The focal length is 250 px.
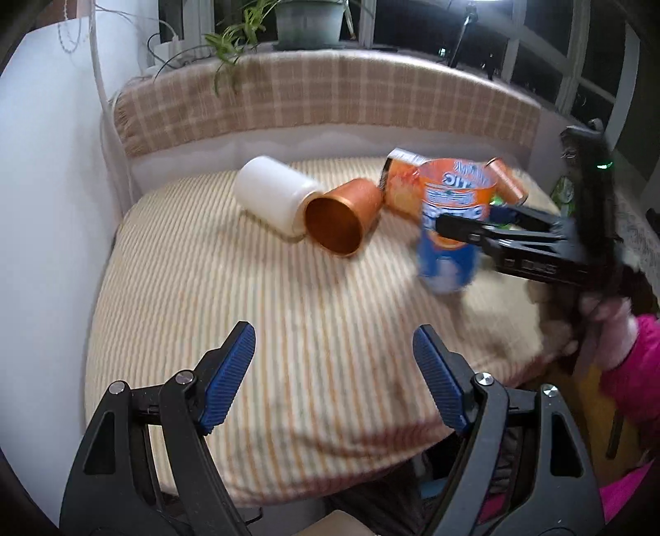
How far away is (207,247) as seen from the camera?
280mm

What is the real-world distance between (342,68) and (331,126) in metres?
0.110

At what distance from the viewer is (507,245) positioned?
130 millimetres

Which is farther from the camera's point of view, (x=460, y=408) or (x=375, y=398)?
(x=375, y=398)

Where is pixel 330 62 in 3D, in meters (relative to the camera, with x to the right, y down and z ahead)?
(-0.003, -0.309, 0.304)

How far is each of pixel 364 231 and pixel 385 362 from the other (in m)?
0.126

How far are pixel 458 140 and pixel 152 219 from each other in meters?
0.596

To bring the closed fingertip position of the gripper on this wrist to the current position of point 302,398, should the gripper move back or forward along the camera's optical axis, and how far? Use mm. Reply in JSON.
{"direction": "forward", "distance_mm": 51}

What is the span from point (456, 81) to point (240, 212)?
0.447 metres

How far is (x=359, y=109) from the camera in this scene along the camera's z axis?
1.235ft

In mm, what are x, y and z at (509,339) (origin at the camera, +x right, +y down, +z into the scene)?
(190, 84, 214)

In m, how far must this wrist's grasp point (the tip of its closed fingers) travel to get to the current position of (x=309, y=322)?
0.100

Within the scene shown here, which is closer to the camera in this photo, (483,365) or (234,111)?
(483,365)

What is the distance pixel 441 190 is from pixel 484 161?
1.546ft

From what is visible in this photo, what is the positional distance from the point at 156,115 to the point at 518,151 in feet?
2.653

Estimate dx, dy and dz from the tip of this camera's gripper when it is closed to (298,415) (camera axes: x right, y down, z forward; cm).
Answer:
(-2.6, 8.5, 4.1)

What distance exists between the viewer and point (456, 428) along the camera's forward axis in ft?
0.198

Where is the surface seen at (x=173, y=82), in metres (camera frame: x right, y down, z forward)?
(-0.245, -0.279, 0.262)

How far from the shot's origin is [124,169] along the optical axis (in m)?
0.328

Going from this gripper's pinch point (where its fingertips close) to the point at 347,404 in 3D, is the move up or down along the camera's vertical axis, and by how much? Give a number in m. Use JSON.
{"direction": "down", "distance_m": 0.079}

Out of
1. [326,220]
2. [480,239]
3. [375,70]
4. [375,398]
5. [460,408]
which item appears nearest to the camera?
[460,408]

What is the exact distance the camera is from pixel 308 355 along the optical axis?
206mm

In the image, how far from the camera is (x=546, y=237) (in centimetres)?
12.8

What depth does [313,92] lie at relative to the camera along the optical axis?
1.117 feet

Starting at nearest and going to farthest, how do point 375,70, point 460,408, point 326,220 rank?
1. point 460,408
2. point 326,220
3. point 375,70

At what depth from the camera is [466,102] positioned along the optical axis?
1.241ft

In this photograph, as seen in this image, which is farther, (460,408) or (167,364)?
(167,364)
